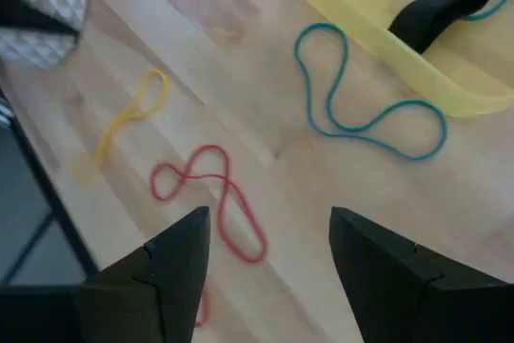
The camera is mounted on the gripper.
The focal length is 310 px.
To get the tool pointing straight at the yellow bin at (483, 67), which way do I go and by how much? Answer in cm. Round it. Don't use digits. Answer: Right twelve centimetres / up five centimetres.
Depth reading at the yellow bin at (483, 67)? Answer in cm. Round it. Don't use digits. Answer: Eighteen centimetres.
